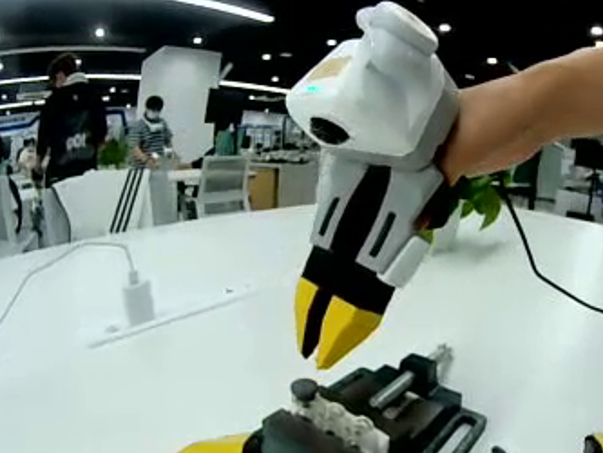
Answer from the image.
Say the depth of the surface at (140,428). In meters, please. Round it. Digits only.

0.27

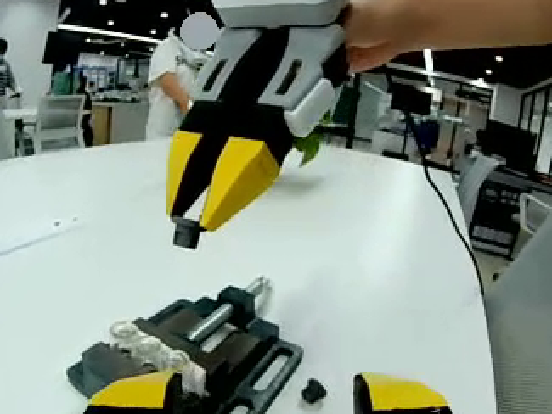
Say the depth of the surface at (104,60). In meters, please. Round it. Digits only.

5.53

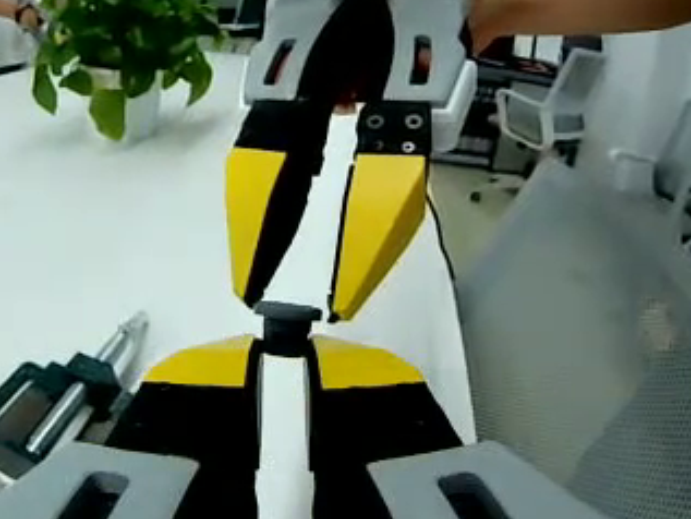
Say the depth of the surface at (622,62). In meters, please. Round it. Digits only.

2.04

